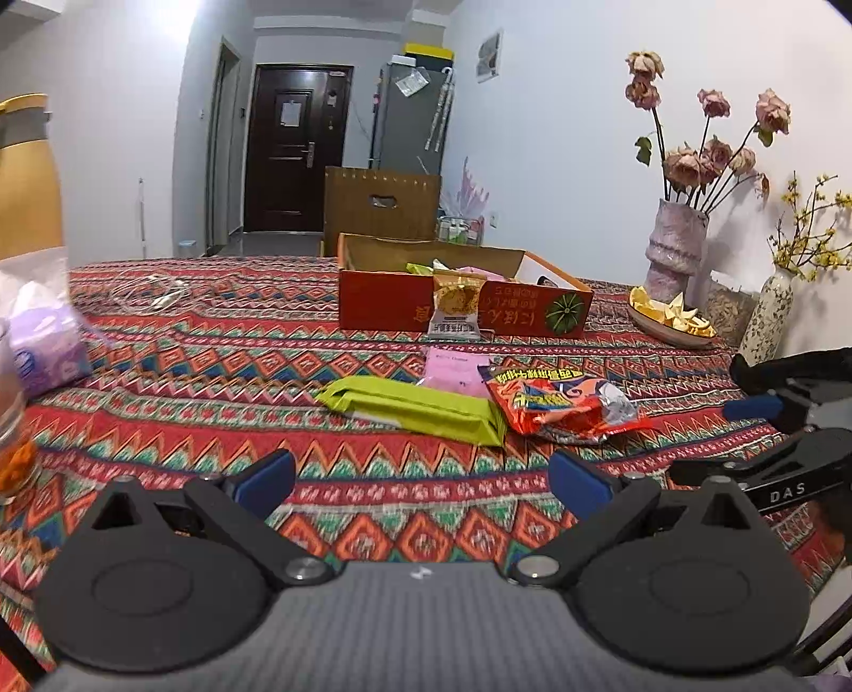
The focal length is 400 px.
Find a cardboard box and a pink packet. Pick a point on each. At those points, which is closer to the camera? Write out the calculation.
Cardboard box: pixel (379, 296), depth ≈ 43.0 cm
Pink packet: pixel (451, 371), depth ≈ 34.8 cm
Depths: 34.8 < 43.0
Closer to the camera: pink packet
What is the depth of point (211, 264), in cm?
62.1
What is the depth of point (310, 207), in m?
4.352
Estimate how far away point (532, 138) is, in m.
1.546
